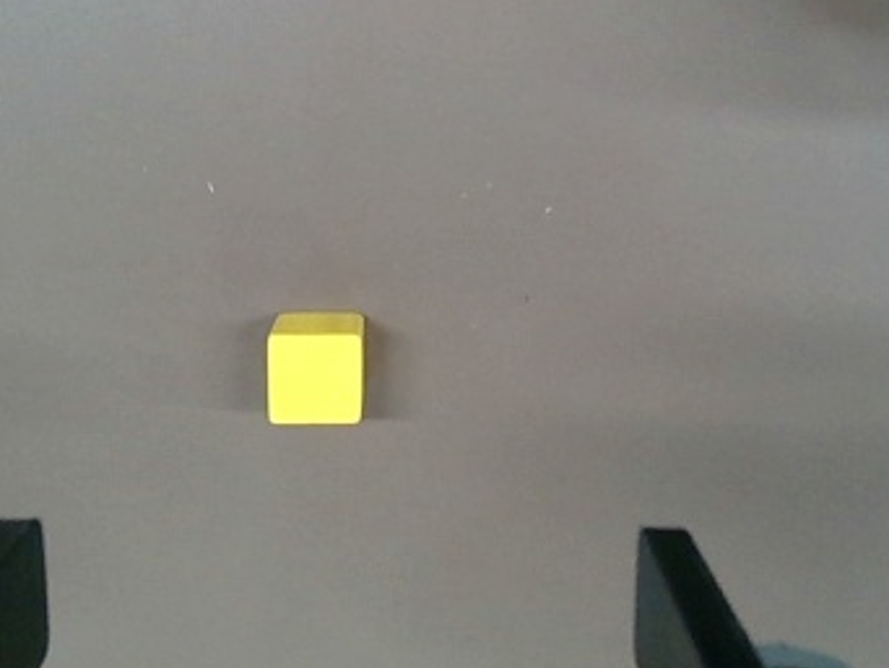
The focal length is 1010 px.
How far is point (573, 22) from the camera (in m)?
0.554
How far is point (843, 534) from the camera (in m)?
0.590
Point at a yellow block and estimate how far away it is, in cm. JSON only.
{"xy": [318, 367], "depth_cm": 52.9}
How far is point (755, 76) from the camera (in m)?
0.556
